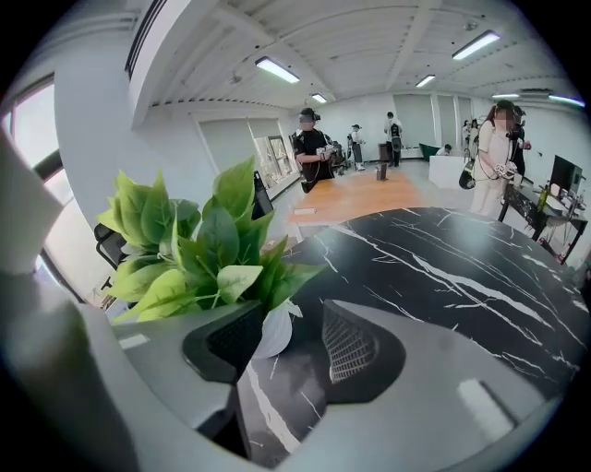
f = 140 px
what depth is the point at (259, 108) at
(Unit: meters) Looks like 3.346 meters.
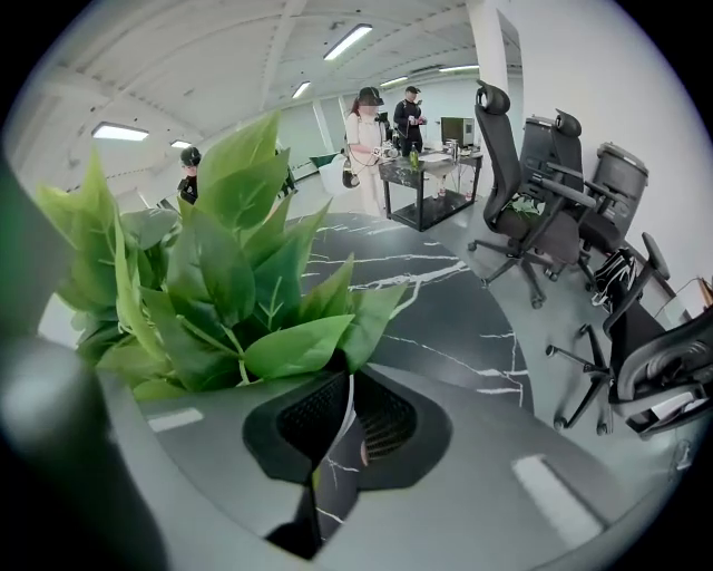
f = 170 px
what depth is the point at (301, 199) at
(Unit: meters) Looks like 3.924 meters.
